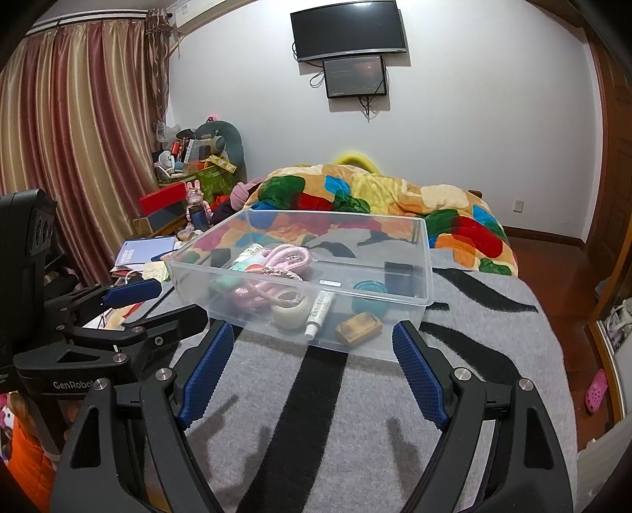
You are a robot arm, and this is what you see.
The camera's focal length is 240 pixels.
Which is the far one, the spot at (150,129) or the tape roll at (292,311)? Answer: The spot at (150,129)
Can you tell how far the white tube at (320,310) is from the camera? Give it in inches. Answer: ~7.2 inches
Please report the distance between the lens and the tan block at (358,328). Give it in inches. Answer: ~7.1 inches
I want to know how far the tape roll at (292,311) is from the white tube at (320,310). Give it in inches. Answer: ~1.0 inches
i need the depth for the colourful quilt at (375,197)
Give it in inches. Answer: ~32.2 inches
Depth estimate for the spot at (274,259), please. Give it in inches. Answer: ~11.9 inches
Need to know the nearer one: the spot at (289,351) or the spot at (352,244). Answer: The spot at (289,351)
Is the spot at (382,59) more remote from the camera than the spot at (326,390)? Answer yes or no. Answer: Yes
